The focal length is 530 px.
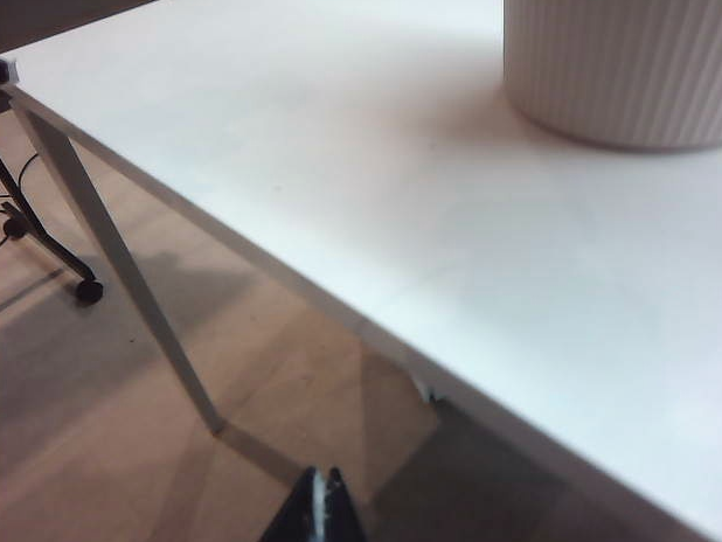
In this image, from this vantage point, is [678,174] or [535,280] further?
[678,174]

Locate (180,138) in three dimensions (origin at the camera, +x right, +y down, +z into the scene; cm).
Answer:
(-14.2, -10.4, 42.0)

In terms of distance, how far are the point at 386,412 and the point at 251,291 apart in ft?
1.70

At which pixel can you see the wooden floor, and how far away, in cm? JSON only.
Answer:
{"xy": [117, 431], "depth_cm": 112.8}

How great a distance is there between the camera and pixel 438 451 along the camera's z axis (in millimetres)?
1012

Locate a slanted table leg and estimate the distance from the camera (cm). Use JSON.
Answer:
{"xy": [117, 269], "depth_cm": 78.3}

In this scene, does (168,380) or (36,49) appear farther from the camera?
(168,380)

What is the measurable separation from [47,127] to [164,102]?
233 mm

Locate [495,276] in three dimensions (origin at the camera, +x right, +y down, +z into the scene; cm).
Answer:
(6.9, 0.3, 27.0)

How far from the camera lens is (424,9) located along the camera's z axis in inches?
22.67

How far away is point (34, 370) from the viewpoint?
50.12 inches

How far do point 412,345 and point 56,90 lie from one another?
47.1cm

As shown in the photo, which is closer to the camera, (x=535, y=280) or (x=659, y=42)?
(x=535, y=280)

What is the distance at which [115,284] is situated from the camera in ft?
4.82

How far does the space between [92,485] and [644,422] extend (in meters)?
1.11

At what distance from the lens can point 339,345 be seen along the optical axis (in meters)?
1.23

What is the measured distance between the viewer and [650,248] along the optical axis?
271 mm

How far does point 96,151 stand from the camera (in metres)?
0.46

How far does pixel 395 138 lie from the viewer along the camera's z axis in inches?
15.13
